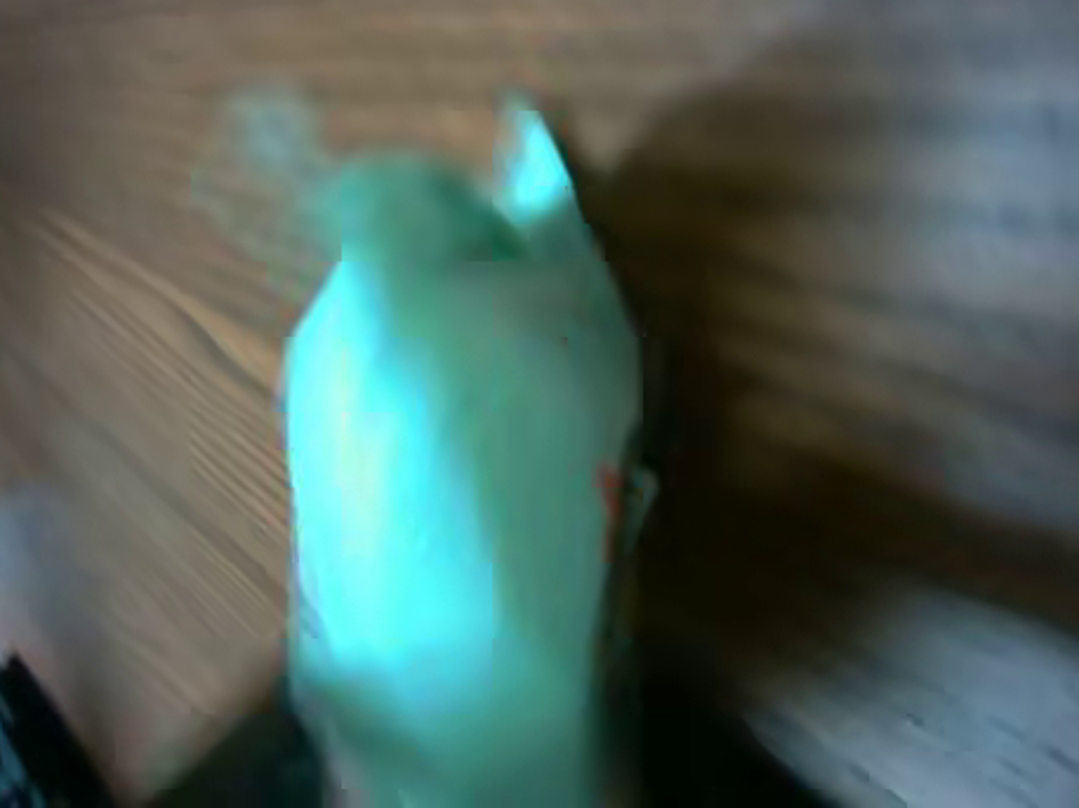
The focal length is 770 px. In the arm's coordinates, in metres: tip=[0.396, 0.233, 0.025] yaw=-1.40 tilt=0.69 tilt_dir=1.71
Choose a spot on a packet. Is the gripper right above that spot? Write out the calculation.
Packet: pixel (444, 502)
Where the gripper would land: (483, 661)
Gap right in the image ≈ 0.002 m
Gap up in the image ≈ 0.028 m
Image right, in the arm's axes = (cos(yaw), sin(yaw)) = (cos(-1.40), sin(-1.40)) = (0.170, -0.985)
Image up, in the arm's axes = (-sin(yaw), cos(yaw)) = (0.985, 0.170)
Move = gap right * image right + gap up * image up = 0.002 * (0.170, -0.985) + 0.028 * (0.985, 0.170) = (0.028, 0.003) m
Goal = tip + move = (0.396, 0.233) + (0.028, 0.003) = (0.424, 0.236) m
Length of the move = sqrt(0.028^2 + 0.003^2) = 0.028 m
Lined up (within 0.02 m)? 0.028 >= 0.02, so no
